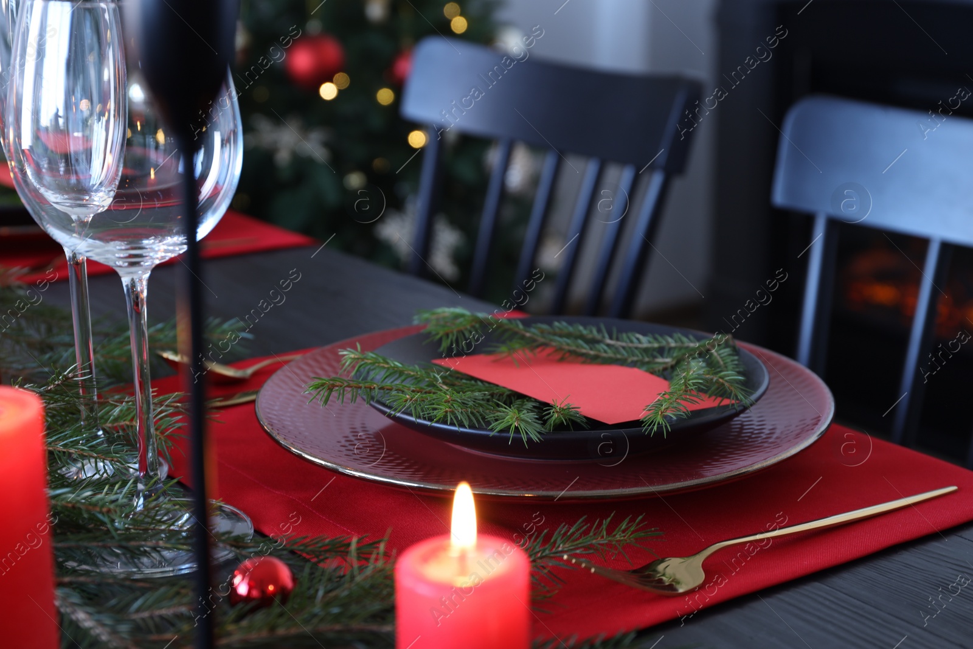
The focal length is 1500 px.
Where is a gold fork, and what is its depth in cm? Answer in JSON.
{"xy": [692, 565], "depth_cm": 73.8}
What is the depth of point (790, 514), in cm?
79.4
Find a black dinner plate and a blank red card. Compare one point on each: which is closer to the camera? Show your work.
Black dinner plate: at (568, 439), depth ≈ 79.4 cm
Blank red card: at (572, 384), depth ≈ 87.8 cm
Compare the depths: 79.4 < 87.8
Closer: black dinner plate
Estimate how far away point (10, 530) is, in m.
0.623
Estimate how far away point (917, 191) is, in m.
1.156
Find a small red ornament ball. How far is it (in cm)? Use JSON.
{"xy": [261, 582], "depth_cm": 67.1}
